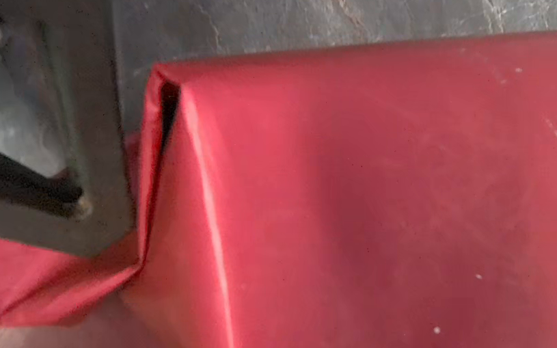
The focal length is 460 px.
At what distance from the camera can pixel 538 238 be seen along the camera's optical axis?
0.340 ft

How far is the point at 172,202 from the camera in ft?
0.305

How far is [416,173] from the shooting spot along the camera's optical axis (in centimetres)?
9.5

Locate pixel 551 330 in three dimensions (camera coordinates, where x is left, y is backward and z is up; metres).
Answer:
(-0.064, -0.103, -0.034)

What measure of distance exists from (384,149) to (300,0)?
96mm

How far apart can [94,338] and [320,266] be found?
9.4 cm

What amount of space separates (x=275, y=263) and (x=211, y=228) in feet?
0.043

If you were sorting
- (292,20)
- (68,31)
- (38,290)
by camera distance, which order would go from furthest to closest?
(292,20), (38,290), (68,31)

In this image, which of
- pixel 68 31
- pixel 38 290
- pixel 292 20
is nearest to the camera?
pixel 68 31

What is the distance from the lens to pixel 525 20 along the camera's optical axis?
209 millimetres

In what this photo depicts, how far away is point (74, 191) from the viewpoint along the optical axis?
0.387 feet

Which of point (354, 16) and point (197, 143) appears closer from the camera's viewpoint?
point (197, 143)

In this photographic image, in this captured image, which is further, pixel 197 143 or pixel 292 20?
pixel 292 20

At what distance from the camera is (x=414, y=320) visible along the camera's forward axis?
9.3 cm

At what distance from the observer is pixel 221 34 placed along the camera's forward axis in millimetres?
160

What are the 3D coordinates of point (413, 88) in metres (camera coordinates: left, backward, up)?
(-0.029, -0.096, 0.017)

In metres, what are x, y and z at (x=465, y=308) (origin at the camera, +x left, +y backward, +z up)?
(-0.041, -0.097, -0.027)

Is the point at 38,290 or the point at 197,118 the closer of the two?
the point at 197,118

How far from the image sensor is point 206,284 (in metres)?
0.083

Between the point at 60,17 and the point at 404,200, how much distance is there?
0.230ft

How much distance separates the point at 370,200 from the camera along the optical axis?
0.299 ft

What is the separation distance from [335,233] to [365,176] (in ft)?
0.041

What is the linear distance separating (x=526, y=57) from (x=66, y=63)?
0.100m
